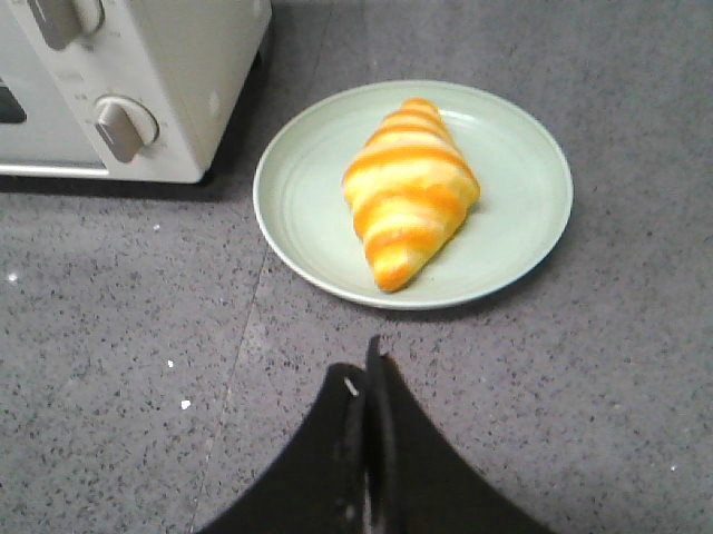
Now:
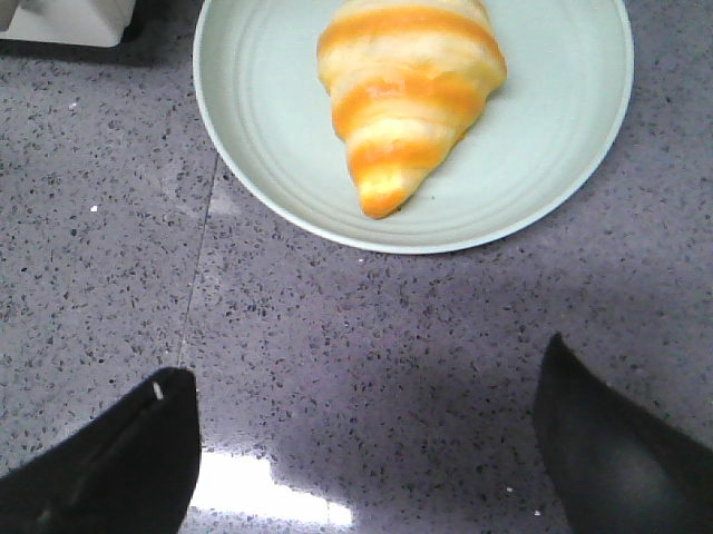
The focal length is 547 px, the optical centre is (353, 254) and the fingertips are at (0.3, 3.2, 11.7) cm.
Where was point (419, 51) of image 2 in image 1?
[415, 171]
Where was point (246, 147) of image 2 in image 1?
[288, 245]
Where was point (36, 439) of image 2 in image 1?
[94, 474]
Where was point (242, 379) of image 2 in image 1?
[276, 420]
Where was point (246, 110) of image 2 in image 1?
[289, 224]
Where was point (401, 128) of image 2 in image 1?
[404, 221]
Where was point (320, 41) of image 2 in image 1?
[344, 175]
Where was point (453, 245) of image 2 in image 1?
[450, 300]
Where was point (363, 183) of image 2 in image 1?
[377, 261]
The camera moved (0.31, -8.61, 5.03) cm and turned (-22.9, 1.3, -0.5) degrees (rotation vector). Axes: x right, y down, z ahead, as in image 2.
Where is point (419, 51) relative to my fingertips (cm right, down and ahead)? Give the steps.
In image 1: (415, 171)
Lens distortion: small
Corrected for the turn = (415, 171) rotated by (22.9, -1.3, 0.5) degrees = (413, -80)
Parallax in y = -80 - 51 = -131 px
Pixels from centre = -80 - 254 = -334 px
Depth = (focal length * move down - pixels from centre * move ahead) / parallax = (547 * (-8.61) - (-334) * 5.03) / (-131) = (-4709.67 - (-1680.02)) / (-131) = -3029.65 / (-131) = 23.1 cm
Right of the camera = (x - centre x) * depth / focal length = (419 - 353) * 23.1 / 547 = 2.8 cm
Down from the camera = (y - centre y) * depth / focal length = (51 - 254) * 23.1 / 547 = -8.6 cm
From the fingertips = (right, down, depth) - fingertips = (2.8, -8.6, 23.1) - (0.3, 3.2, 11.7) = (2.5, -11.8, 11.4) cm
Between the fingers? no
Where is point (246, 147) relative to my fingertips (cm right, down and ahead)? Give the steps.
In image 1: (288, 245)
Lens distortion: small
Corrected for the turn = (288, 245) rotated by (22.9, -1.3, 0.5) degrees = (270, 11)
Parallax in y = 11 - 147 = -136 px
Pixels from centre = 11 - 254 = -243 px
Depth = (focal length * move down - pixels from centre * move ahead) / parallax = (547 * (-8.61) - (-243) * 5.03) / (-136) = (-4709.67 - (-1222.29)) / (-136) = -3487.38 / (-136) = 25.6 cm
Right of the camera = (x - centre x) * depth / focal length = (246 - 353) * 25.6 / 547 = -5.0 cm
Down from the camera = (y - centre y) * depth / focal length = (147 - 254) * 25.6 / 547 = -5.0 cm
From the fingertips = (right, down, depth) - fingertips = (-5.0, -5.0, 25.6) - (0.3, 3.2, 11.7) = (-5.3, -8.2, 13.9) cm
Between the fingers? no
